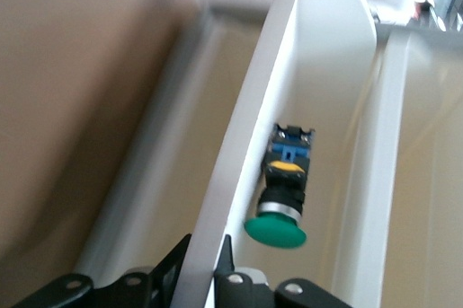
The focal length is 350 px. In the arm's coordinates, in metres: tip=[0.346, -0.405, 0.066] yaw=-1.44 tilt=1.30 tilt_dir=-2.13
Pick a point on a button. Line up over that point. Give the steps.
Button: at (282, 193)
Going straight down, the gripper lands at: (75, 209)
Offset right in the picture ≈ 0.052 m
Offset up in the picture ≈ -0.010 m (as if seen from straight overhead; perspective puts the point's pixel above the landing spot)
Picture right, in the arm's axes = (cos(yaw), sin(yaw)) = (cos(-1.44), sin(-1.44)) = (0.130, -0.991)
Picture up, in the arm's axes = (-sin(yaw), cos(yaw)) = (0.991, 0.130)
Move = offset right × picture right + offset up × picture up = 0.052 × (0.130, -0.991) + (-0.010) × (0.991, 0.130) = (-0.003, -0.053) m
New position = tip + move = (0.346, -0.405) + (-0.003, -0.053) = (0.343, -0.458) m
Length of the move = √((-0.003)² + (-0.053)²) = 0.053 m
Lined up before moving (within 0.02 m)? 0.053 ≥ 0.02, so no
